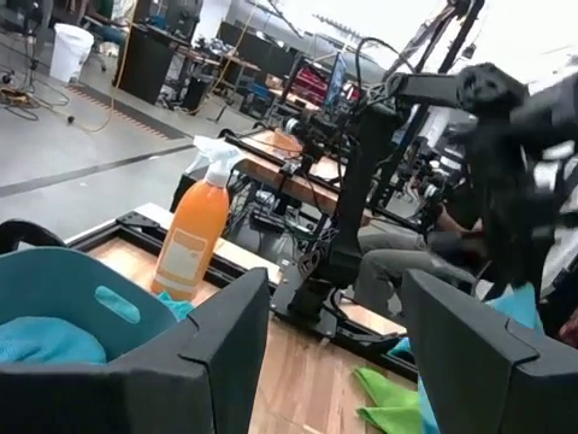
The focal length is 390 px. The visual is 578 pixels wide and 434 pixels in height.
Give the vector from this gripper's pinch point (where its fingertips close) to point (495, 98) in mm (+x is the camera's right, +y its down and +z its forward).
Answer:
(207, -147, 298)

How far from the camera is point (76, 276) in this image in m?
0.43

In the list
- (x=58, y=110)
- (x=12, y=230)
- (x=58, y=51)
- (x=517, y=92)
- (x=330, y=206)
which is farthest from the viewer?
(x=58, y=51)

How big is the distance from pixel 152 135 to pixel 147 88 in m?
1.27

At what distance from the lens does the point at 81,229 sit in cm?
226.2

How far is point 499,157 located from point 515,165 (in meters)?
0.02

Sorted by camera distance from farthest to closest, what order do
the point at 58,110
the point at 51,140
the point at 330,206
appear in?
1. the point at 58,110
2. the point at 51,140
3. the point at 330,206

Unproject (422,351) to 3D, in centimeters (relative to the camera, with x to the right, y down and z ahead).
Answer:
(3.1, 3.2, 9.0)

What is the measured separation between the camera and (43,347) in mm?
333

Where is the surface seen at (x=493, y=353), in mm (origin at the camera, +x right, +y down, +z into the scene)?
(34, 23, 63)

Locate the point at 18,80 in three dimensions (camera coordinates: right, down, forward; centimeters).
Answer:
(-270.2, -136.8, 398.4)

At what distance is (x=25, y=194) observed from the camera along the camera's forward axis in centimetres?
234.9

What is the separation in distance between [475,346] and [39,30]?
560.8 centimetres

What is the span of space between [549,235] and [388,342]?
1.260 ft

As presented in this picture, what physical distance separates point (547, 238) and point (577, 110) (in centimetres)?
12.4

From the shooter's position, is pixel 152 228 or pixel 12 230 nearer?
pixel 12 230

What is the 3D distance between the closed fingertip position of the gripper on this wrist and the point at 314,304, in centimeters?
59.1

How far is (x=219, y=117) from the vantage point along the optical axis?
5.85 m

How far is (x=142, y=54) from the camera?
512.3 centimetres

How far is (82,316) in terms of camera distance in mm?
446

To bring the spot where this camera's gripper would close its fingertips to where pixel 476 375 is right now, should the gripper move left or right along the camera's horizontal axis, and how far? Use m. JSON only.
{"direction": "right", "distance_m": 0.019}

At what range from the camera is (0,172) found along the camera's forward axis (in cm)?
244.6

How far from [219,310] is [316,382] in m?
0.56

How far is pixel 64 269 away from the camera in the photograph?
0.42 m

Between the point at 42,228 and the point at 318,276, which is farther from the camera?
the point at 318,276

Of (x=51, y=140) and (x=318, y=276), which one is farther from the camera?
(x=51, y=140)

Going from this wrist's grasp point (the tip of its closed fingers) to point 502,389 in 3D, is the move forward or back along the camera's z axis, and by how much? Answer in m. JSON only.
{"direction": "back", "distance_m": 0.048}
